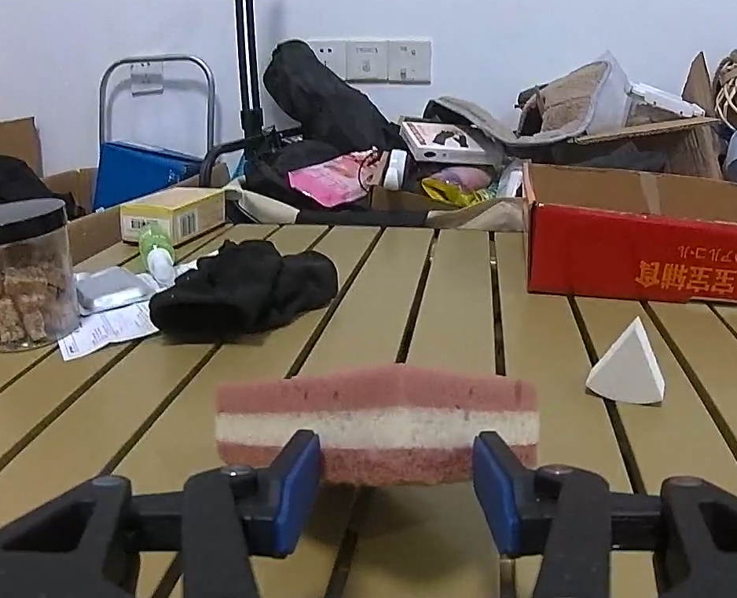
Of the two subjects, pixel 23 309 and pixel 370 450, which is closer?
pixel 370 450

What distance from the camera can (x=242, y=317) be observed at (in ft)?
1.154

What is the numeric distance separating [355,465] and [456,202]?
626mm

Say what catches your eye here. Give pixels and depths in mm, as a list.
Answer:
- hand trolley (243,35): 883 mm
- red cardboard box (702,259): 392 mm
- pink-and-white layered sponge (376,424): 143 mm
- black cloth (247,290): 363 mm
- white wedge-shaped sponge (628,377): 280 mm
- slatted wooden table (451,294): 439 mm

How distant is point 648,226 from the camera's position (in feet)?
1.290

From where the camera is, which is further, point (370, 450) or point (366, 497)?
point (366, 497)

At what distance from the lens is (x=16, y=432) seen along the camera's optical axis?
26.4cm

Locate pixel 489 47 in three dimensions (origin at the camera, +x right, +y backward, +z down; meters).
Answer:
(0.233, -1.056, -0.493)

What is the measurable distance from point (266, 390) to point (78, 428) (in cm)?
16.4

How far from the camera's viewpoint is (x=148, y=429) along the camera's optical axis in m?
0.272

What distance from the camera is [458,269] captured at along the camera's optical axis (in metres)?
0.494

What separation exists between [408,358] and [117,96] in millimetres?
1166

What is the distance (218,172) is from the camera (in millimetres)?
904

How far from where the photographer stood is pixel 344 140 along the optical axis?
99.4 cm

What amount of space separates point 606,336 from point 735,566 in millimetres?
323

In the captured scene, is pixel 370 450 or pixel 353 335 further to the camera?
pixel 353 335

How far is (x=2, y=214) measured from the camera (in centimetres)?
35.5

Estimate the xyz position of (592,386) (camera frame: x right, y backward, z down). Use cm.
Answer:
(11.8, -29.2, 4.6)
